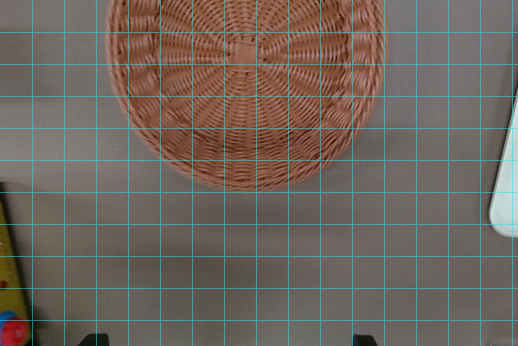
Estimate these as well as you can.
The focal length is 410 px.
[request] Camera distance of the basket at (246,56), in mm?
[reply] 470mm
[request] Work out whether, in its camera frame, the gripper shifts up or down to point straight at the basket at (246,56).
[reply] up
